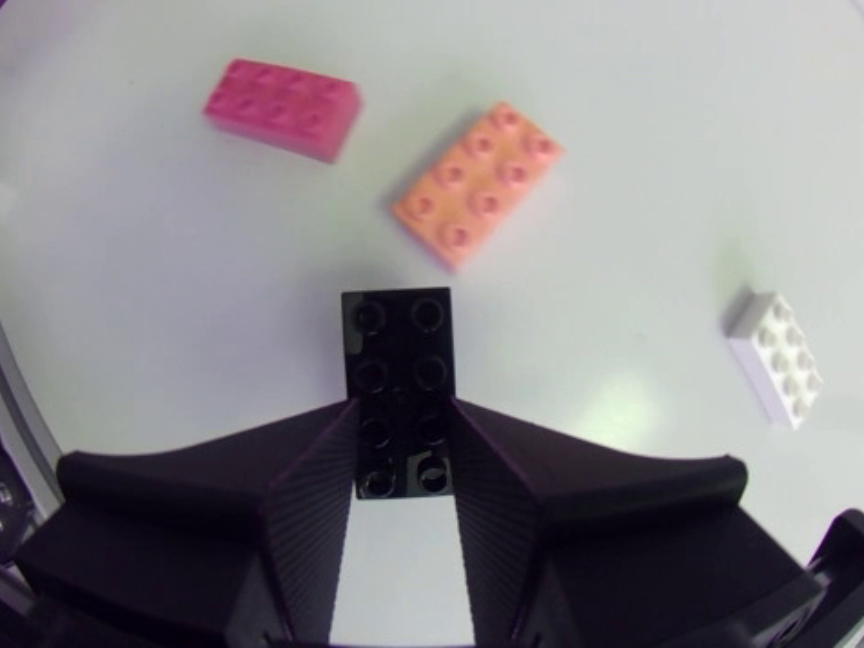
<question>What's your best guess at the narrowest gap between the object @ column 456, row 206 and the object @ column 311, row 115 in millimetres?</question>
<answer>34</answer>
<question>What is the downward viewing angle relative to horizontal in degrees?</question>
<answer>90</answer>
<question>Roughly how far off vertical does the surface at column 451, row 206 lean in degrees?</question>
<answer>87</answer>
